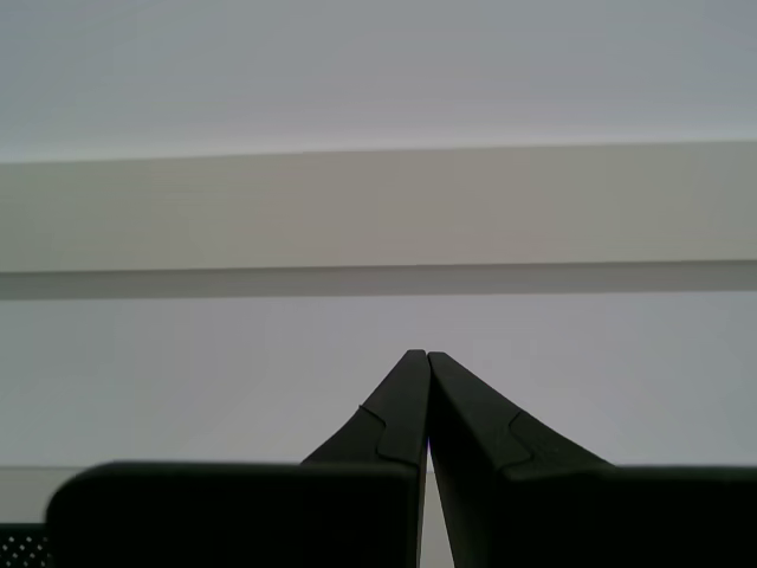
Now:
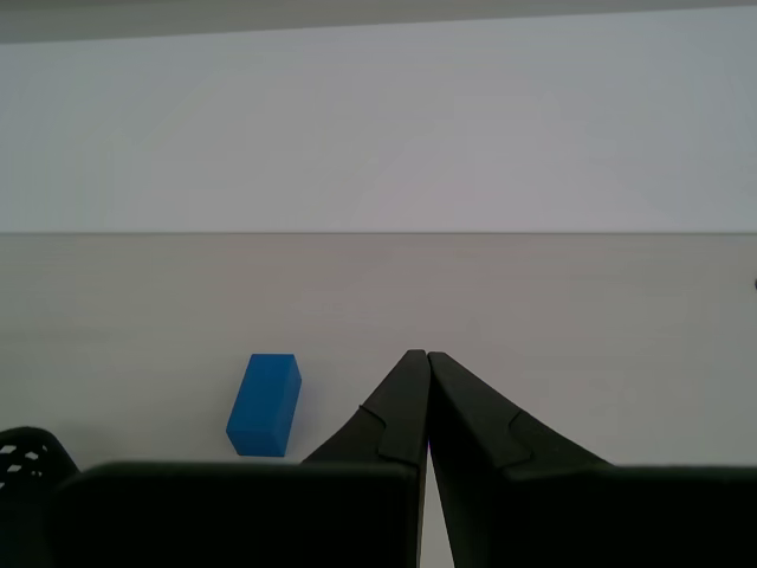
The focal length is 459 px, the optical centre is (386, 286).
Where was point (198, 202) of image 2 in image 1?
[163, 437]
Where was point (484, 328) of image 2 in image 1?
out of view
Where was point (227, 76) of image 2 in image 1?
[211, 327]
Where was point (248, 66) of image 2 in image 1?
[231, 320]
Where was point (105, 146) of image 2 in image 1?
[82, 381]
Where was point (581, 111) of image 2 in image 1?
[523, 363]
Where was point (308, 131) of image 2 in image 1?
[279, 375]
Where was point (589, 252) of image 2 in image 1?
hidden
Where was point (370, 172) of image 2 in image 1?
[336, 412]
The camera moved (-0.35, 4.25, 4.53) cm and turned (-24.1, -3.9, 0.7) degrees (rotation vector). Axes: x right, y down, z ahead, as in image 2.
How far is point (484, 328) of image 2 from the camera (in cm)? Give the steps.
In image 1: out of view, so can't triangulate
Depth by eye ≈ 45.5 cm
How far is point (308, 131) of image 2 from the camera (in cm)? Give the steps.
In image 1: (279, 375)
Lens distortion: small
Corrected for the turn = (279, 375) rotated by (24.1, 3.9, -0.7) degrees = (311, 180)
Disparity in y = 180 - 131 = 49 px
Pixels from centre = 180 - 286 = -106 px
Depth = (focal length * move down - pixels from centre * move ahead) / disparity = (459 * 4.25 - (-106) * 4.53) / 49 = (1950.75 - (-480.18)) / 49 = 2430.93 / 49 = 49.6 cm
